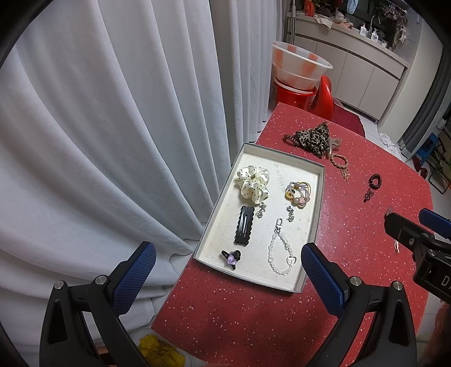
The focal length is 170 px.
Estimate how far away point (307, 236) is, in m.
0.33
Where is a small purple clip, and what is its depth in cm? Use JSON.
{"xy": [232, 257], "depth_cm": 30.5}
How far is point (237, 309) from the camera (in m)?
0.28
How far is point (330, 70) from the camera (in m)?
1.13
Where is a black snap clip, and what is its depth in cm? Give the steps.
Pixel: (244, 225)
Edges: (240, 245), (248, 206)
Span in the image = √((248 - 240)² + (245 - 206)²) = 40 px
Physical span ≈ 8.3 cm
Distance from the camera = focal length · physical span / span in the image = 170 · 8.3 / 40 = 35.3 cm
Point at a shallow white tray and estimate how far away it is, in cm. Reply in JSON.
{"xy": [313, 225], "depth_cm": 33.3}
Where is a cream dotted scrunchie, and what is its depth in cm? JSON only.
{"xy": [252, 183], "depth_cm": 33.0}
